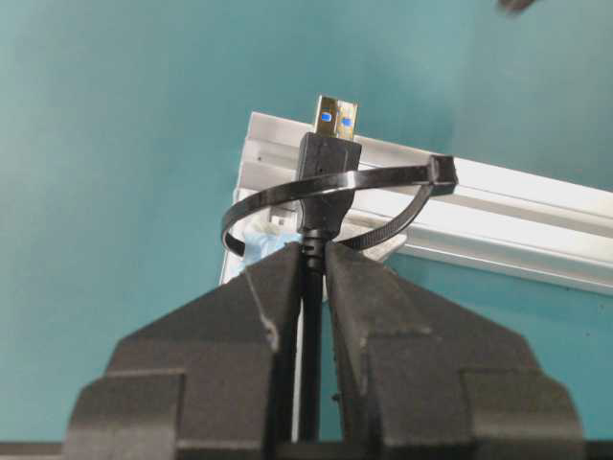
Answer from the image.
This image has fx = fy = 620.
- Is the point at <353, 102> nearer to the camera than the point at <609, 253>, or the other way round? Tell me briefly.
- Looks like the point at <609, 253>.
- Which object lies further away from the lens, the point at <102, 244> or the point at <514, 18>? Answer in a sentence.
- The more distant is the point at <514, 18>.
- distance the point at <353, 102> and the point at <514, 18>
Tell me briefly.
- Looks like 9.2 cm.
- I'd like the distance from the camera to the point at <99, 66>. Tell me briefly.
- 23.1 cm, roughly.
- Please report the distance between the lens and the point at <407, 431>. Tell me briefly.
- 6.9 cm, roughly.
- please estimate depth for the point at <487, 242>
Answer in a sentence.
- Its depth is about 20.8 cm.
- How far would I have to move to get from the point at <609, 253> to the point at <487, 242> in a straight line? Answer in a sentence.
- The distance is about 4.4 cm.
